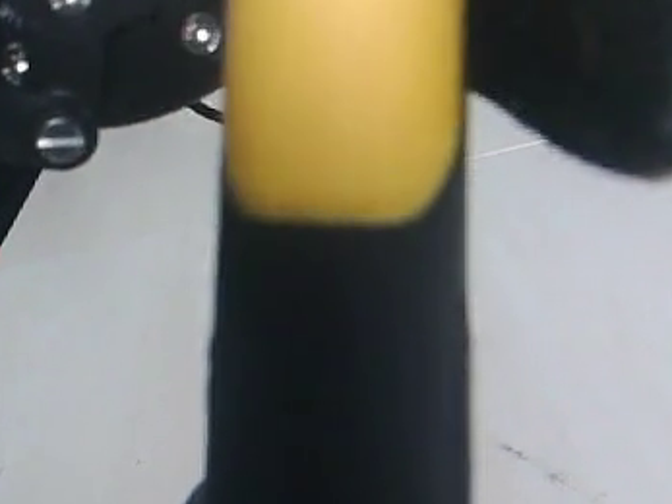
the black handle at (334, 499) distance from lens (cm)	6.1
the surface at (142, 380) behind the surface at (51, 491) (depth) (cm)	7.8
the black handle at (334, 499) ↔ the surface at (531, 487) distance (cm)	38.5
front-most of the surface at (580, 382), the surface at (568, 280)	surface at (580, 382)
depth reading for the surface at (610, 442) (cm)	44.0
